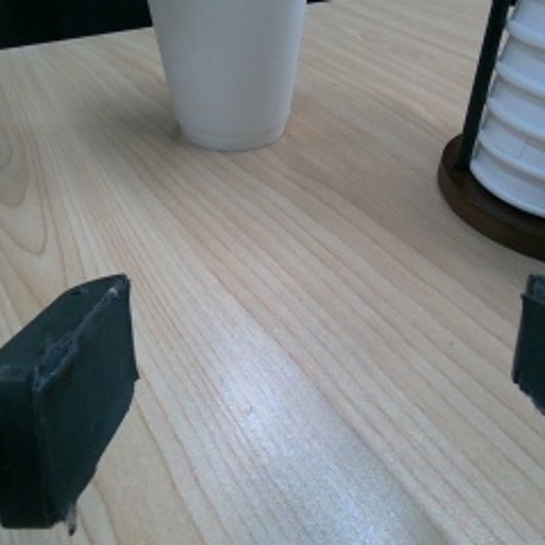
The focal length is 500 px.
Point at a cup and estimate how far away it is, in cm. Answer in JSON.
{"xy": [230, 39], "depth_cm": 22.0}
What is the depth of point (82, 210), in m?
0.218
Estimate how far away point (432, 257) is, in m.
0.198
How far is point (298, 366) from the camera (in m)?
0.157
